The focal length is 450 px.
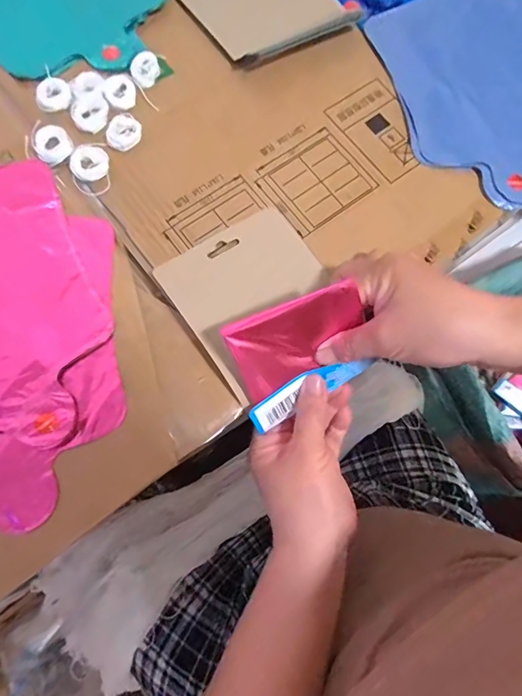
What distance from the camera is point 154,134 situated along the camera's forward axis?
375 mm

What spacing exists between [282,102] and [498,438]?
48.6cm

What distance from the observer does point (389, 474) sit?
0.502 metres

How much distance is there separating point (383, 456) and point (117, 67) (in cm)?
48.2

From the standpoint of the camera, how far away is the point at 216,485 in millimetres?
554

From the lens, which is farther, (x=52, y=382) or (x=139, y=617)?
(x=139, y=617)

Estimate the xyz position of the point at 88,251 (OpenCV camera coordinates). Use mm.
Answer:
(-133, -74, 343)

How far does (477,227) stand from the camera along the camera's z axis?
1.224 feet

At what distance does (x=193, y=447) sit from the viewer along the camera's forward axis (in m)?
0.311

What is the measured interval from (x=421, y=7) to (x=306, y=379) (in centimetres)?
39.7

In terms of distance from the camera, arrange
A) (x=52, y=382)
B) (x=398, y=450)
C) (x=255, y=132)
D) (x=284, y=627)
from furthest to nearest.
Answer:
(x=398, y=450) → (x=255, y=132) → (x=52, y=382) → (x=284, y=627)

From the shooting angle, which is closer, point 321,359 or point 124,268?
point 321,359

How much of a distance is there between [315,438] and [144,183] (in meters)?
0.242

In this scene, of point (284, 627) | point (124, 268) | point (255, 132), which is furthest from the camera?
point (255, 132)

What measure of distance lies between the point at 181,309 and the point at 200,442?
97 mm

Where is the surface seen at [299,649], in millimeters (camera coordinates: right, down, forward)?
(22, 169, 250)

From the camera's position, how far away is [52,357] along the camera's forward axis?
1.034 ft

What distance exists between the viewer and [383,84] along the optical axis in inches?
15.89

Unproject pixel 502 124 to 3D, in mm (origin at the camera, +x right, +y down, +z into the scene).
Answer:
(214, -198, 397)

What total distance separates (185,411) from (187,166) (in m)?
0.202

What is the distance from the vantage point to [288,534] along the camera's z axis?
28.4 cm

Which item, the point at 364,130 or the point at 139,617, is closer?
the point at 364,130

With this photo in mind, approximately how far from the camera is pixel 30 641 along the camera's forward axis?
0.833 meters
